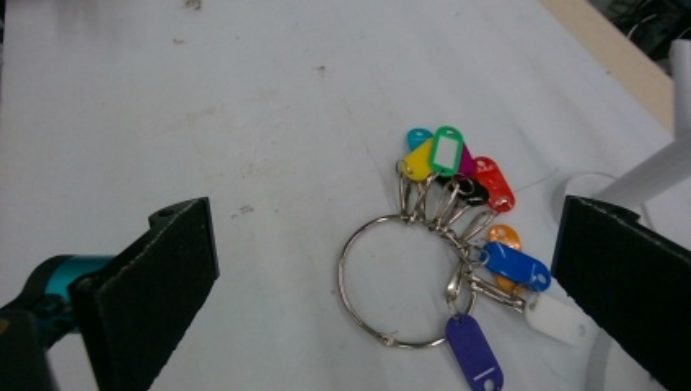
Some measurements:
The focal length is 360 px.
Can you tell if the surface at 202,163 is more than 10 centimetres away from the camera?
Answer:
Yes
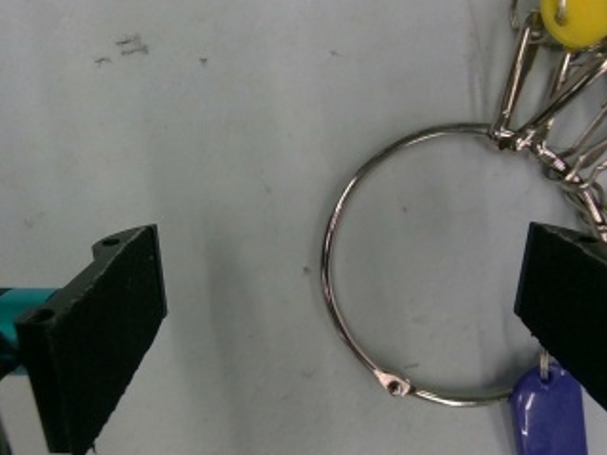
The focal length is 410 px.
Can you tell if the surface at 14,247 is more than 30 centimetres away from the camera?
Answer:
No
